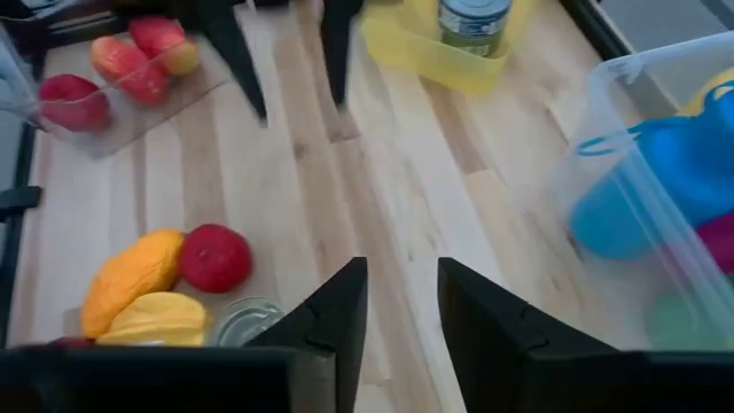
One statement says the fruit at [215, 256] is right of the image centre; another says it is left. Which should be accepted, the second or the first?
the second
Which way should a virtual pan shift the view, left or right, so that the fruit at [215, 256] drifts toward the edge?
right
